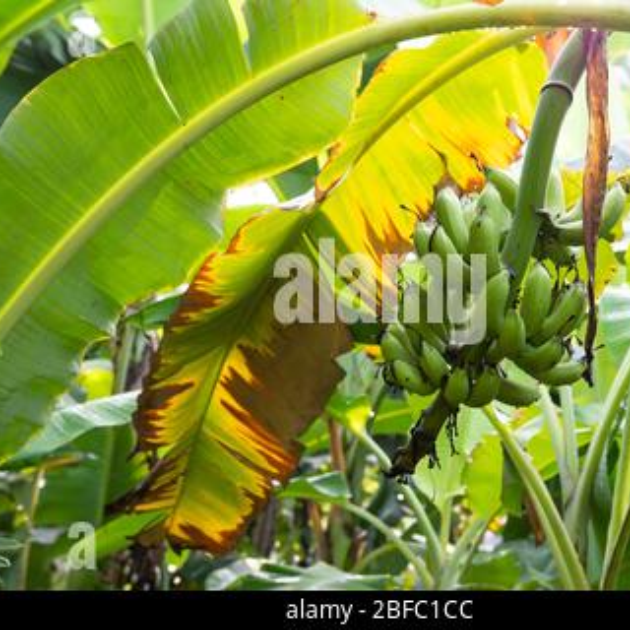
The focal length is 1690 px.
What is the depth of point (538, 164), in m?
2.44
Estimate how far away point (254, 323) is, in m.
3.19
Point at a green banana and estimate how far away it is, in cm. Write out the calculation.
Position in the image: (536, 298)
Opposite edges: (530, 337), (540, 264)
Apparent span = √((540 − 530)² + (337 − 264)²) = 74 px
Real span ≈ 11.0 cm
Distance = focal length × real span / apparent span = 1690 × 11.0 / 74 = 251.2 cm
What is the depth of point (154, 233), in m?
3.02
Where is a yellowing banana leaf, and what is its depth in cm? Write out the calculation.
Position in the image: (298, 359)
Opposite edges: (152, 532), (491, 36)
Apparent span = √((491 − 152)² + (532 − 36)²) = 601 px
Real span ≈ 113.3 cm
Distance = focal length × real span / apparent span = 1690 × 113.3 / 601 = 318.6 cm
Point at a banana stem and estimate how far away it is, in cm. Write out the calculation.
Position in the image: (542, 156)
Opposite edges: (512, 294), (575, 32)
Apparent span = √((575 − 512)² + (294 − 32)²) = 269 px
Real span ≈ 39.2 cm
Distance = focal length × real span / apparent span = 1690 × 39.2 / 269 = 246.3 cm
